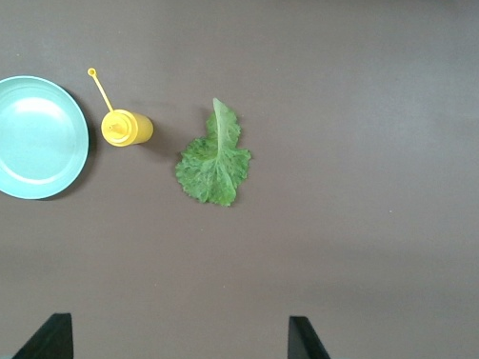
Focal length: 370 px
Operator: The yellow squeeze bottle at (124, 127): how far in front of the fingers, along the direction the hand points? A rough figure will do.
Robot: around 32 cm
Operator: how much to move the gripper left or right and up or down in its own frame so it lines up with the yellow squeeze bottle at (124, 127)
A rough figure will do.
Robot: left by 9 cm; up by 10 cm
